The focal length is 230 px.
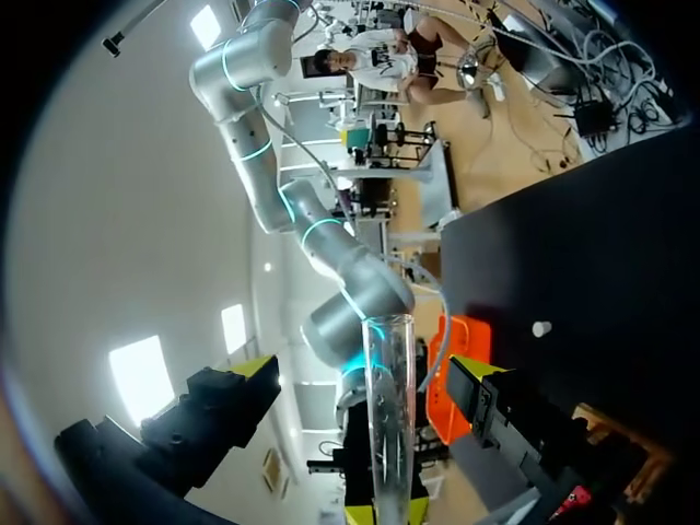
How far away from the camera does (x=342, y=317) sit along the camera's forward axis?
34.9 centimetres

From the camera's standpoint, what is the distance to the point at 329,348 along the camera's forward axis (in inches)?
13.42

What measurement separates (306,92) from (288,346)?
5.522 metres

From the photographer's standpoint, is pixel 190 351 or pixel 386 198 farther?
pixel 386 198

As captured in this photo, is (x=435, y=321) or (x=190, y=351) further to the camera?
(x=435, y=321)

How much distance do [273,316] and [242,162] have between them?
4.392 metres

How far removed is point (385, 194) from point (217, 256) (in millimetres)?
3341

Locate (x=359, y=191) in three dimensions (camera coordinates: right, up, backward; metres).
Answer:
(-0.049, 1.656, -4.496)

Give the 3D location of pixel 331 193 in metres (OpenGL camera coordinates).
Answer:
(-0.690, 1.876, -5.136)

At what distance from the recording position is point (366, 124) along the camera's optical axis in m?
3.417

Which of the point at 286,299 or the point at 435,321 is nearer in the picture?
the point at 435,321

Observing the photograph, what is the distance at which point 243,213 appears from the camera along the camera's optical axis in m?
3.296

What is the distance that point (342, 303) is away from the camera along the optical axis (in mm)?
359

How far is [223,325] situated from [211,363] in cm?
56.2

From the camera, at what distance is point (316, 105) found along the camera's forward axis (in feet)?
15.590

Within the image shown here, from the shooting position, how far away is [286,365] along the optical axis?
4.734m

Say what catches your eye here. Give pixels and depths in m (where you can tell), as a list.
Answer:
- glass tube (391, 420)
- small white stopper (538, 329): 0.252 m
- black table (613, 252)
- orange bin (451, 348)

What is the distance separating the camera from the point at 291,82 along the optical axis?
160.58 inches
